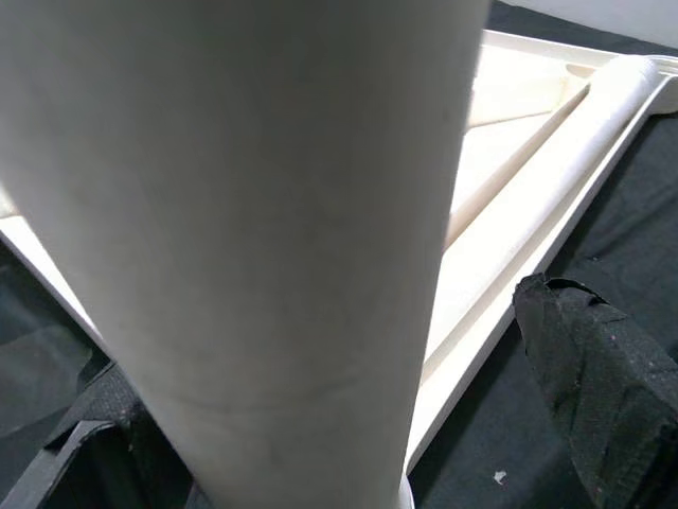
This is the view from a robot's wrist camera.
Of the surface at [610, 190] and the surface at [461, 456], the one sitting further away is the surface at [610, 190].
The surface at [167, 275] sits 4 cm from the camera.
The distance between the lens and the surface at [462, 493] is 16 cm.
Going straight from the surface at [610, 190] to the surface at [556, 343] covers 28 cm.
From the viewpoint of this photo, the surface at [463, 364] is 19 cm away.
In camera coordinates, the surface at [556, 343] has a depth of 8 cm.
